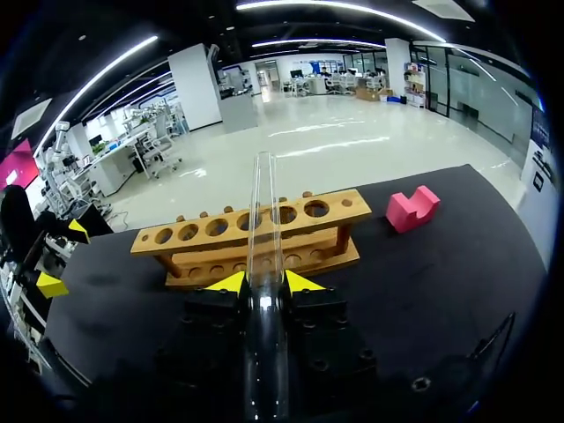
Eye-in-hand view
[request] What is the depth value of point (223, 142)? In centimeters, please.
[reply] 320
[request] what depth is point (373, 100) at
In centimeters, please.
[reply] 451
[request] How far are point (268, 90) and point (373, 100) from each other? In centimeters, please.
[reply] 347
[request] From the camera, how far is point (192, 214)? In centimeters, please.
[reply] 166
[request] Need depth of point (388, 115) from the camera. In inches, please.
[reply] 131
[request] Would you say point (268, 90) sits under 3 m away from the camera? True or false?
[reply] false
